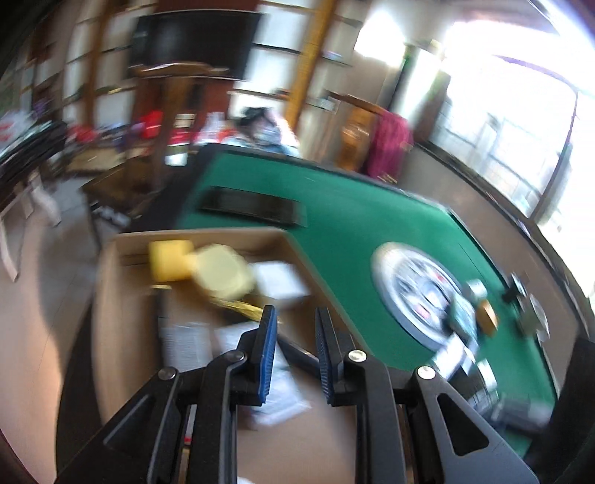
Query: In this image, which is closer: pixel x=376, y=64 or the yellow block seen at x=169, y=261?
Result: The yellow block seen at x=169, y=261 sits closer.
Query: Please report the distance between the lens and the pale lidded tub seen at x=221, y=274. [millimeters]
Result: Maybe 205 millimeters.
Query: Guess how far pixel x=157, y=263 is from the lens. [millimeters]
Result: Roughly 182 millimeters.
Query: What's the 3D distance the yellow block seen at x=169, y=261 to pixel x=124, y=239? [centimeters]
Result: I get 5.9 centimeters.
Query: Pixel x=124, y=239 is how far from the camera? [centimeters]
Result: The depth is 18.2 centimeters.
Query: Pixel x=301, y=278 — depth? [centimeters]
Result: 24.5 centimeters from the camera.
